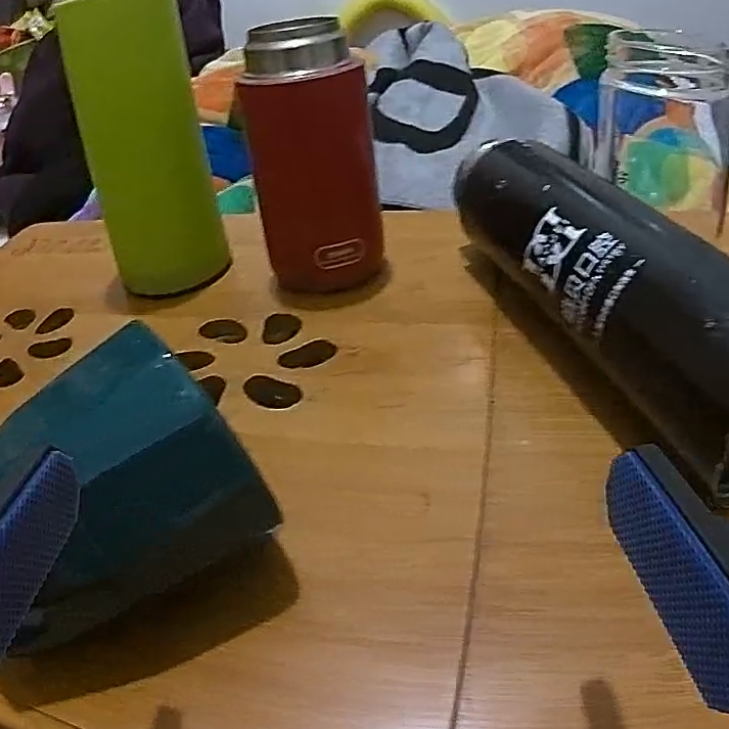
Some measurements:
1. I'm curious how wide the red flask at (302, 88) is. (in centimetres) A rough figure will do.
I'd estimate 6 cm.
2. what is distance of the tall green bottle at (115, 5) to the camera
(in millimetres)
261 mm, roughly.
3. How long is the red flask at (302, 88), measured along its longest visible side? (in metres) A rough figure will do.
Around 0.13 m long.
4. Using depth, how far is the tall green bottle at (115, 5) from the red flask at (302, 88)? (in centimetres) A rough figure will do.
The distance is about 10 cm.
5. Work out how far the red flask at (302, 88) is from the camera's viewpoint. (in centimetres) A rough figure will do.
Roughly 26 cm.
